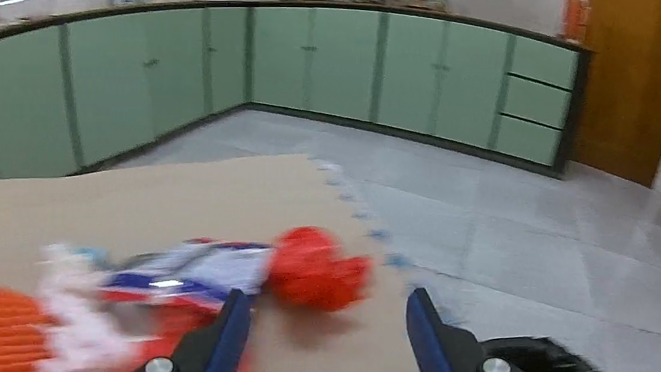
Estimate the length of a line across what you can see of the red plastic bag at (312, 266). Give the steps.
Physical span ≈ 6.4 cm
Endpoints: (272, 258), (369, 279)
Apparent span = √((369 − 272)² + (279 − 258)²) = 99 px
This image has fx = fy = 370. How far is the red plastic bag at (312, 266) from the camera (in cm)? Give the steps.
Depth = focal length × physical span ÷ apparent span = 370 × 6.4 ÷ 99 = 23.9 cm
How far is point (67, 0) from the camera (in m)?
1.225
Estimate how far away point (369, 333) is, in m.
0.229
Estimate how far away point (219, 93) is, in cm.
222.2
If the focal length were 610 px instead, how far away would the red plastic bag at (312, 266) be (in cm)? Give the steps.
Depth = focal length × physical span ÷ apparent span = 610 × 6.4 ÷ 99 = 39.4 cm
